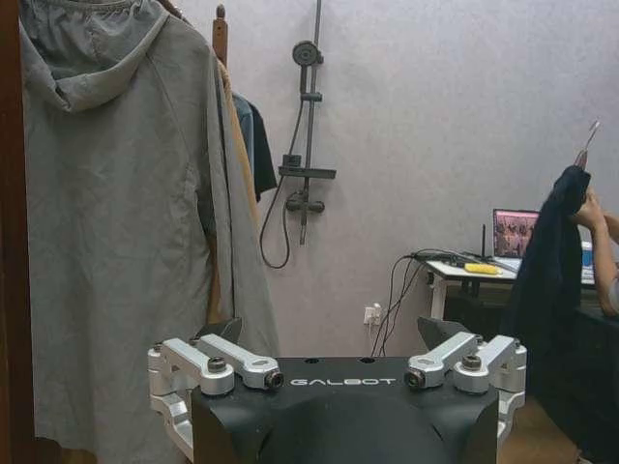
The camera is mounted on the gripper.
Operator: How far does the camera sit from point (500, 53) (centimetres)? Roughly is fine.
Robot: I'd estimate 185 cm.
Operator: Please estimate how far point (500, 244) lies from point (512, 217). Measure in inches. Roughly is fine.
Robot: approx 5 in
